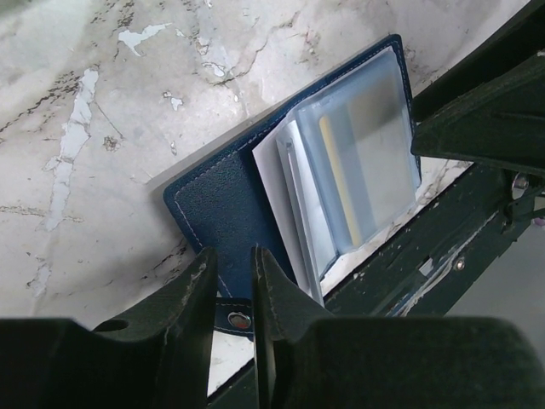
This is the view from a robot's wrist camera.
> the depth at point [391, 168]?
About 8.9 inches.
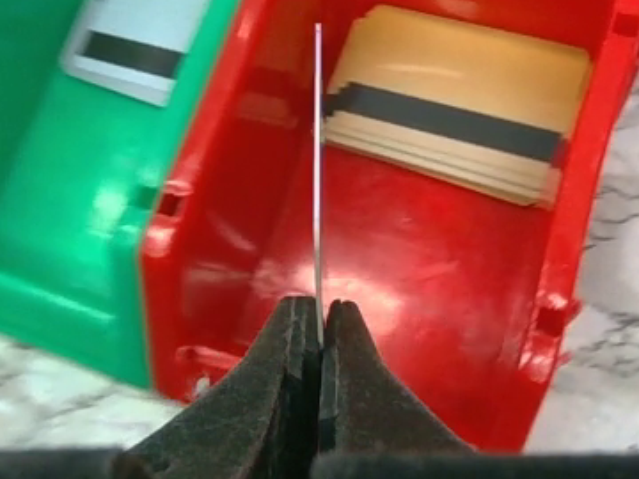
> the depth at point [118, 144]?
About 12.8 inches.
